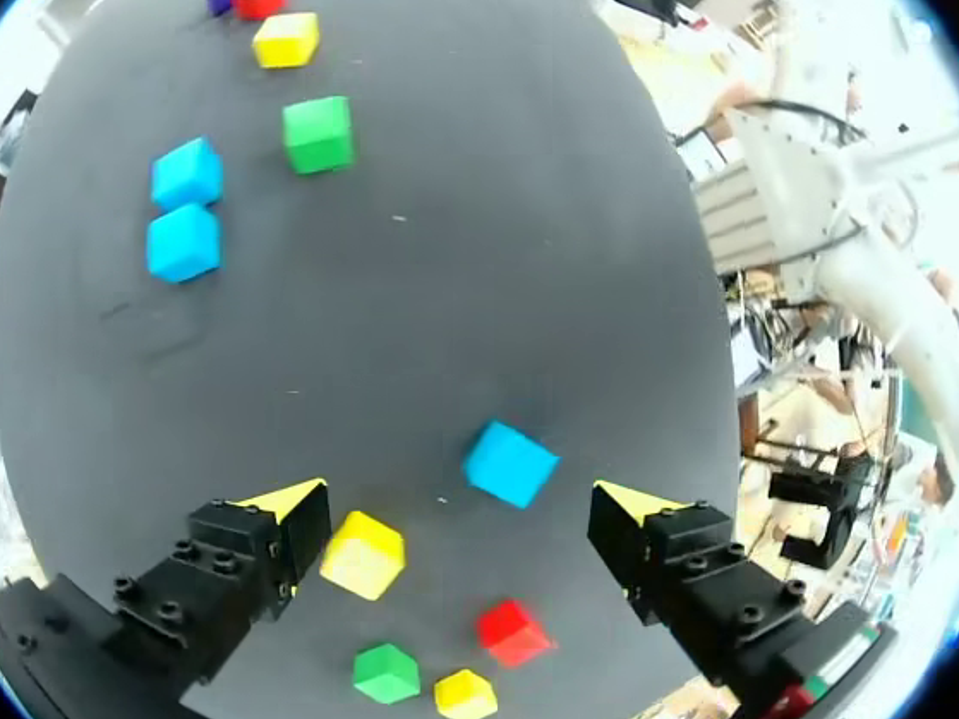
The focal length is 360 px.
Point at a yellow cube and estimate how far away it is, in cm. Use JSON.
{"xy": [364, 556], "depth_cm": 14.5}
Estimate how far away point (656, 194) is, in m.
0.210
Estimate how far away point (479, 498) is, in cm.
18.5
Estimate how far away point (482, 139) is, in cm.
18.9
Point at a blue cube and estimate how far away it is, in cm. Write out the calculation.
Location: (508, 465)
Endpoints: (492, 493), (526, 437)
Apparent size = √((526 − 492)² + (493 − 437)²) = 66 px
Physical size ≈ 3.0 cm
Depth = focal length × physical size ÷ apparent size = 360 × 3.0 ÷ 66 = 16.4 cm
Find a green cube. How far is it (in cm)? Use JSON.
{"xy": [314, 124], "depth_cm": 14.3}
